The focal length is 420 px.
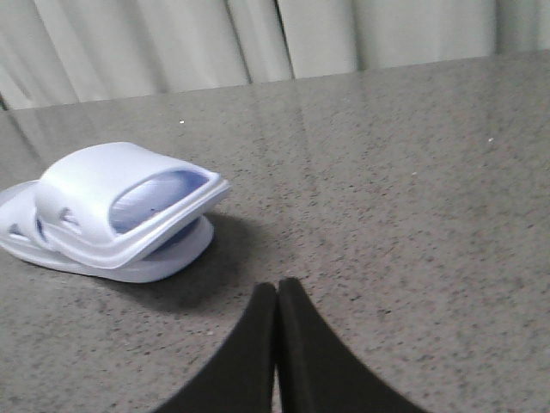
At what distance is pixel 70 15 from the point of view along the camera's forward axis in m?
0.69

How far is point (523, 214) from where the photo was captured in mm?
284

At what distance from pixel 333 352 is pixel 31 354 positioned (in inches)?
11.14

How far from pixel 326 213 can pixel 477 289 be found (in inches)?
4.96

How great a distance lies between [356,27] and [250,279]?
0.41m

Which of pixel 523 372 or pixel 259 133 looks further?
pixel 259 133

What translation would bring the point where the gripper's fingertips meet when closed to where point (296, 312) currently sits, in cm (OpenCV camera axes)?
(0.3, -0.6, -2.4)

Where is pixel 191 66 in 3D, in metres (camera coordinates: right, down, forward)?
(-0.141, -0.212, 0.685)

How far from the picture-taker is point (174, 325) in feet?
0.91

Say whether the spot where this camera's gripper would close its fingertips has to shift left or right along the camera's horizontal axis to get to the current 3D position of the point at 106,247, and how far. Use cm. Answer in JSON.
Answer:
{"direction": "left", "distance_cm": 11.1}

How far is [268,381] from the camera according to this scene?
0.07 meters

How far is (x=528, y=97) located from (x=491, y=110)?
0.129 ft

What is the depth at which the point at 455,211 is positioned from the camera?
0.992ft

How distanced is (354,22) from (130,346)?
477 mm

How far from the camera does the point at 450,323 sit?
0.23m

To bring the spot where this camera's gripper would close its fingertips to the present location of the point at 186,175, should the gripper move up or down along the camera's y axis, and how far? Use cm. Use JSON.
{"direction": "up", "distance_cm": 4.8}

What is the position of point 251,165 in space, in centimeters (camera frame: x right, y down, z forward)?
(-2.8, -3.3, 43.4)

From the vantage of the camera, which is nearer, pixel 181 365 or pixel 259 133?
pixel 181 365

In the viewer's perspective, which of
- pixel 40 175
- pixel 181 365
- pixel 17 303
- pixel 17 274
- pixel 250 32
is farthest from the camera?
pixel 250 32

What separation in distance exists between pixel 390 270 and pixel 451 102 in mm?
248

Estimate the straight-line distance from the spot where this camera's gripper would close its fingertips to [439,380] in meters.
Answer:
0.13

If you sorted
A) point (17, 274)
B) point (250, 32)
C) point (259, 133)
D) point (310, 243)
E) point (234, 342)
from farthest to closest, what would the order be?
1. point (250, 32)
2. point (259, 133)
3. point (17, 274)
4. point (310, 243)
5. point (234, 342)

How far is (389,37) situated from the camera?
0.56m

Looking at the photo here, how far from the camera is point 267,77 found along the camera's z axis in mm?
640

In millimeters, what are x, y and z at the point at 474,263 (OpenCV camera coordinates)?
(120, 40, 259)

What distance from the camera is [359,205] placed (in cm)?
33.5

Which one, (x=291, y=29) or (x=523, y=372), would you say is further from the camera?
(x=291, y=29)
